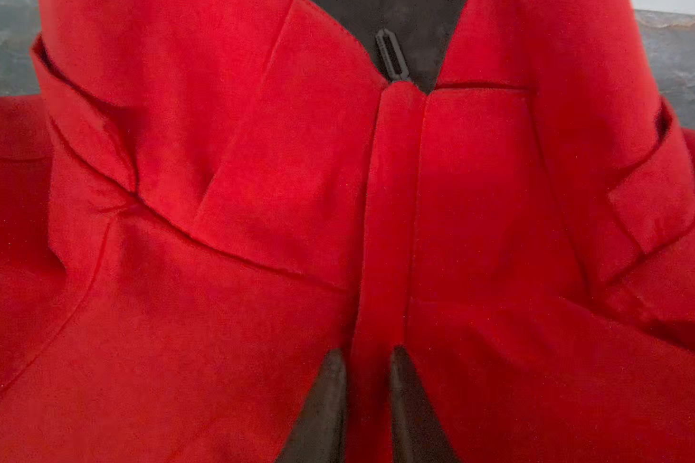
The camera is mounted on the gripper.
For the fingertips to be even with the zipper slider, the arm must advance 8.6 cm.
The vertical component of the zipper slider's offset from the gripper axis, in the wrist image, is 8.0 cm up.
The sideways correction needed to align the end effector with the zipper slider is 0.6 cm right.
